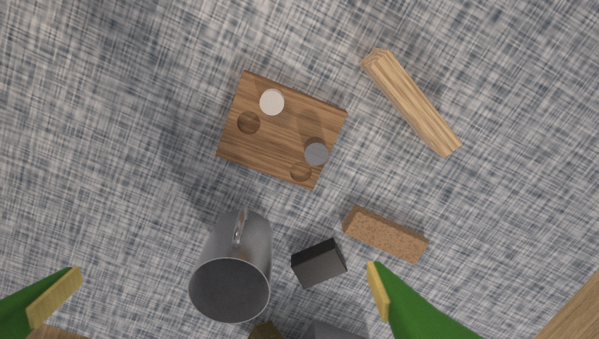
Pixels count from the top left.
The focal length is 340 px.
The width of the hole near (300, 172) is 0.029m.
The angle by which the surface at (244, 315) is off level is 90 deg.
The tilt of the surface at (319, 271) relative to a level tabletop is 0 deg.
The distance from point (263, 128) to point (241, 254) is 0.155m.
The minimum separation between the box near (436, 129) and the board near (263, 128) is 0.049m.
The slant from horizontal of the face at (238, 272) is 87 deg.
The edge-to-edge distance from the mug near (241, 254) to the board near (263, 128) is 0.047m.
